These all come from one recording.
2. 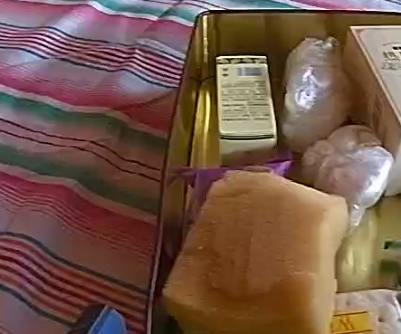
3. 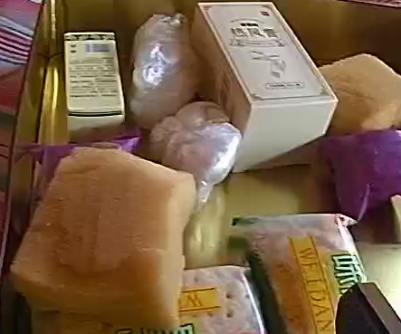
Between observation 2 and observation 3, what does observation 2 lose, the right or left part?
right
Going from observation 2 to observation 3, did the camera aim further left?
no
